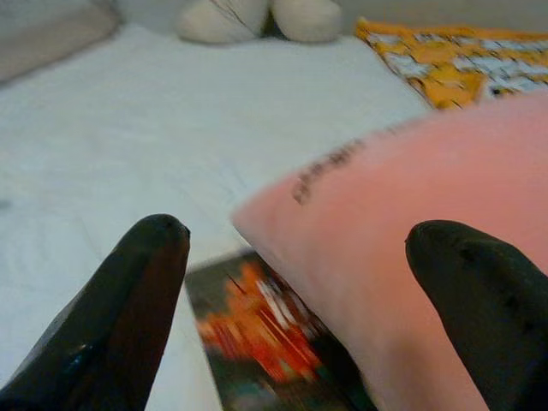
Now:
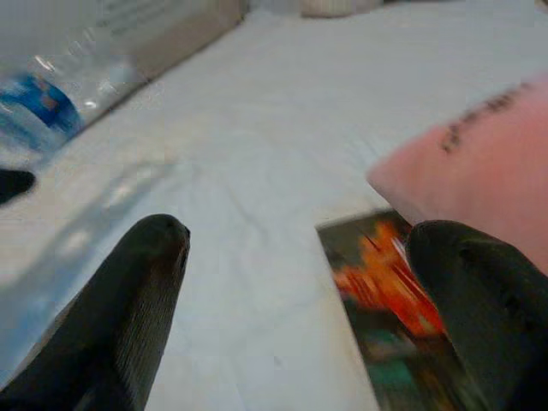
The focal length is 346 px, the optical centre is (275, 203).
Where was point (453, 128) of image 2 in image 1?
[303, 178]
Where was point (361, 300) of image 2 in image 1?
[225, 350]
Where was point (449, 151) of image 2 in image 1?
[299, 202]
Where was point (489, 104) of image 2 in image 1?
[331, 158]
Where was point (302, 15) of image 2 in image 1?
[179, 37]
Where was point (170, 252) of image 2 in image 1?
on the gripper
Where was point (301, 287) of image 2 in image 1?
hidden
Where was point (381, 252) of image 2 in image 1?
[246, 295]
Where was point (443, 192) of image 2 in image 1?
[295, 241]
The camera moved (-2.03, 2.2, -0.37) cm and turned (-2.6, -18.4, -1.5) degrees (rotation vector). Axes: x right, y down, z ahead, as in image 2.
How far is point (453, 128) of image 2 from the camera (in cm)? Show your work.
Match in image 1: (303, 178)
Lens distortion: small
With the camera's turn undone = (303, 178) rotated by (2.6, 18.4, 1.5) degrees = (423, 162)
Shift in y = 162 − 128 = 34 px
Pixels from centre = 162 − 203 = -41 px
Depth = (focal length × move down − pixels from centre × move ahead) / shift = (346 × 2.2 − (-41) × (-0.37)) / 34 = (761.2 − 15.17) / 34 = 746.03 / 34 = 21.9 cm
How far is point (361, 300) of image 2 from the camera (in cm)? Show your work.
Match in image 1: (225, 350)
Lens distortion: small
With the camera's turn undone = (225, 350) rotated by (2.6, 18.4, 1.5) degrees = (333, 332)
Shift in y = 332 − 300 = 32 px
Pixels from centre = 332 − 203 = 129 px
Depth = (focal length × move down − pixels from centre × move ahead) / shift = (346 × 2.2 − 129 × (-0.37)) / 32 = (761.2 − (-47.73)) / 32 = 808.93 / 32 = 25.3 cm
